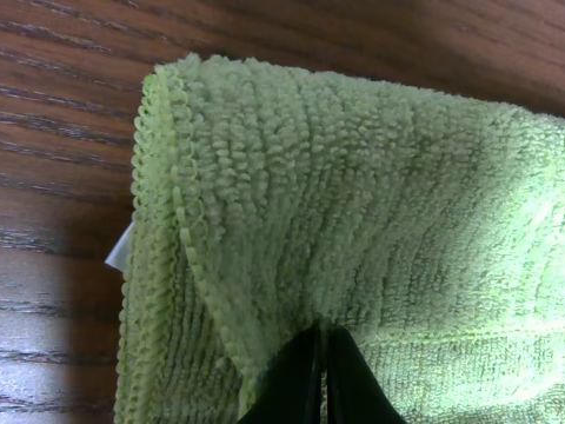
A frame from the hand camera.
Estimate the real-world distance between the surface at 139,174 and the surface at 556,103. No need to be exact. Write numbers in words.
one hundred twenty-seven millimetres

From the camera's viewpoint, is the surface at 556,103 closer in than the surface at 187,33?
no

Less than 200 millimetres between the lens and the surface at 547,349?
yes

Is the surface at 139,174 nearer the camera than the surface at 549,300, or is it the reverse?
the surface at 139,174

